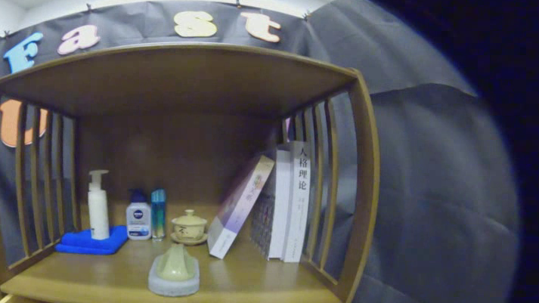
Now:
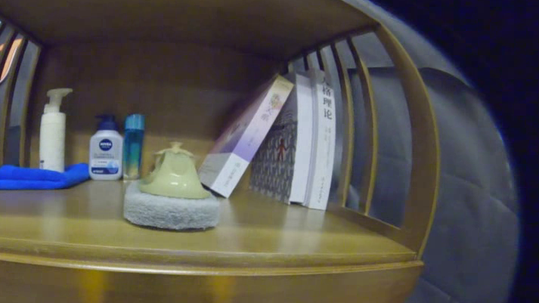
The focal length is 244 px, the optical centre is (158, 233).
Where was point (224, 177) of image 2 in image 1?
[218, 245]
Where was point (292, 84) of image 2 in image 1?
[273, 162]
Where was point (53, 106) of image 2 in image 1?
[95, 185]
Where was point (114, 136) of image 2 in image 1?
[144, 207]
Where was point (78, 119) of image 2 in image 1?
[115, 189]
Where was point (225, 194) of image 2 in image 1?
[220, 256]
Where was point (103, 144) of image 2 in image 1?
[136, 214]
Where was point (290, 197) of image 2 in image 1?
[269, 256]
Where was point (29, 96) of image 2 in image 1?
[74, 171]
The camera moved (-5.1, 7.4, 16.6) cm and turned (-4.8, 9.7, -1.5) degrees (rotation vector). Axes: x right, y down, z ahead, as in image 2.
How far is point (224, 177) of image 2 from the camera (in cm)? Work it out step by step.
Match in image 1: (218, 245)
Lens distortion: too large to triangulate
Depth ≈ 30.9 cm
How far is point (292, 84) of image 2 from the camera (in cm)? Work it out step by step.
Match in image 1: (273, 162)
Lens distortion: too large to triangulate
Depth ≈ 24.6 cm
